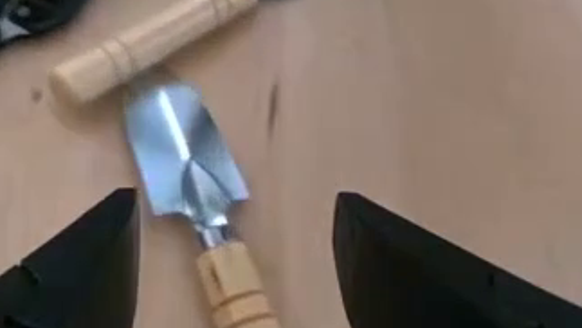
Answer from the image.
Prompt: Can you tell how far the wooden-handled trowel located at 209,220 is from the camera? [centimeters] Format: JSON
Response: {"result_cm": 18.6}

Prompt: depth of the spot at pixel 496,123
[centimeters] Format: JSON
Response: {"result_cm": 24.6}

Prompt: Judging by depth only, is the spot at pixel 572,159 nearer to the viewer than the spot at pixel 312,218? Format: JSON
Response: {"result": false}

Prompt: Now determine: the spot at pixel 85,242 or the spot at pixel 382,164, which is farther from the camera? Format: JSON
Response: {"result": "spot at pixel 382,164"}

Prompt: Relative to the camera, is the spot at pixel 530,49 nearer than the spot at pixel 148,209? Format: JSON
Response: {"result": false}

